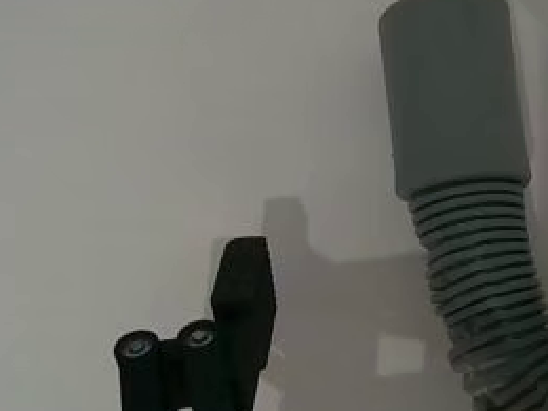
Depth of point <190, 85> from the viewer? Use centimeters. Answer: The distance from the camera to point <190, 85> is 21.1cm.
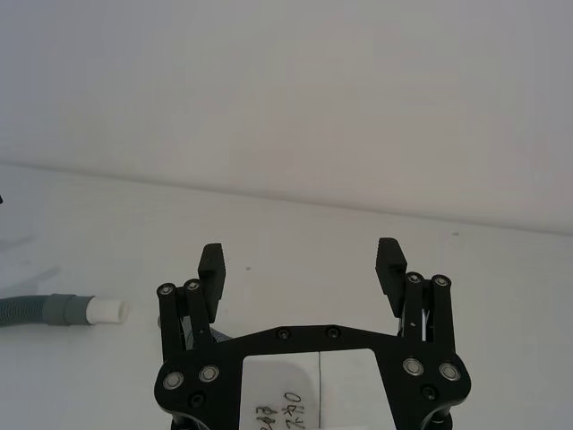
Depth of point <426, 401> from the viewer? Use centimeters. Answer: The distance from the camera to point <426, 401> is 9.6cm.
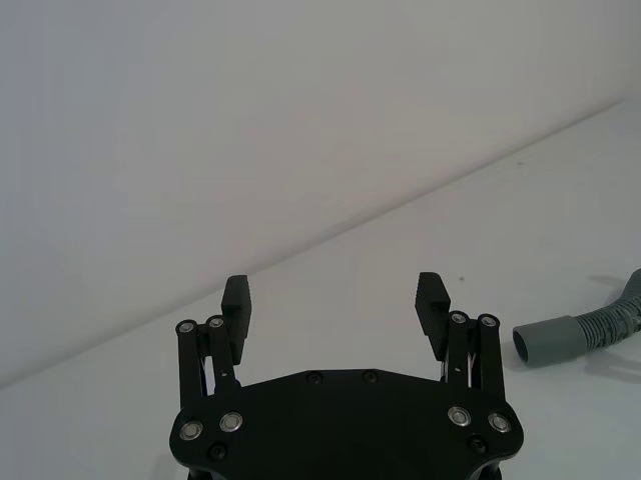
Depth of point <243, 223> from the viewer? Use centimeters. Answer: The distance from the camera to point <243, 223> is 41.1cm.
